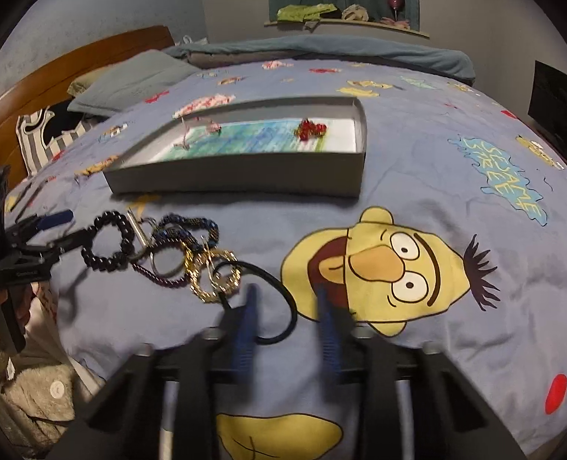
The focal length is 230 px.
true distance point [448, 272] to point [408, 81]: 0.720 m
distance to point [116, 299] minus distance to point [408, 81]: -0.387 m
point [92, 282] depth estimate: 0.164 m
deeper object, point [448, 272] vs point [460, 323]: point [448, 272]
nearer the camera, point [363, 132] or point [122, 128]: point [363, 132]
